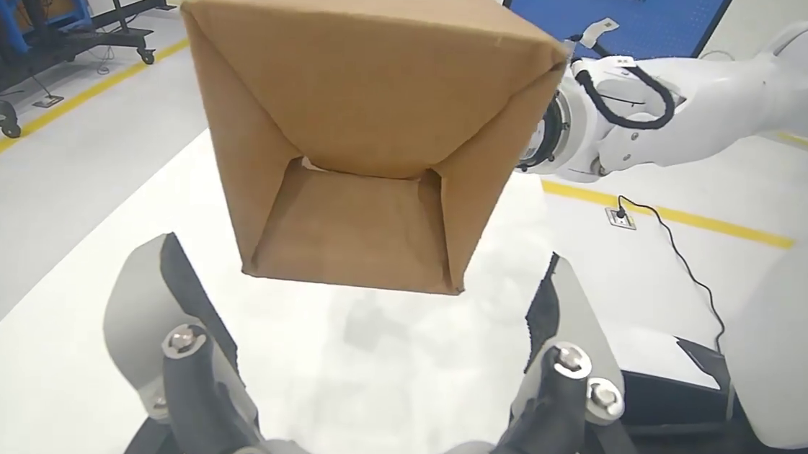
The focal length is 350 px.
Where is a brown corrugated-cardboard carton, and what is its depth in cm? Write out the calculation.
Pixel: (372, 115)
Edges: (206, 115), (523, 148)
Size in the image = sqrt((523 - 206)^2 + (148 - 115)^2) = 319 px
Actual size: about 7.7 cm
Depth = focal length * actual size / size in the image = 350 * 7.7 / 319 = 8.4 cm
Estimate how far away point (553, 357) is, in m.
0.083
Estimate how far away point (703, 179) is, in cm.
186.3
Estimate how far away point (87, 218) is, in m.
1.217
